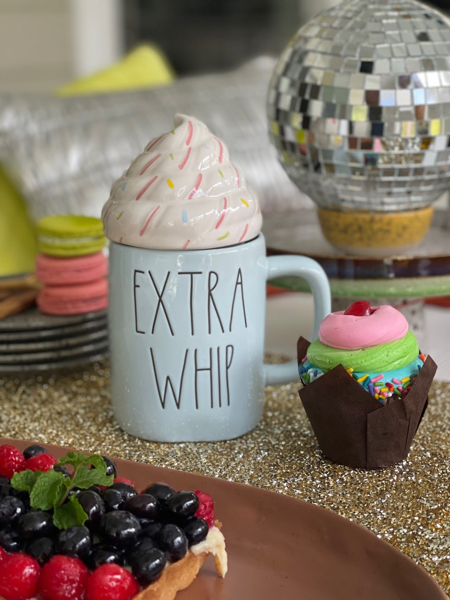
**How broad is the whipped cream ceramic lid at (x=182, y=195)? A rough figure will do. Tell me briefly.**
Maybe 3 inches.

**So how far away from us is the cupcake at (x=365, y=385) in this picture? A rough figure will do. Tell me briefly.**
Depth: 24 inches.

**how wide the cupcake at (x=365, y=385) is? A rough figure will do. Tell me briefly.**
Something like 3 inches.

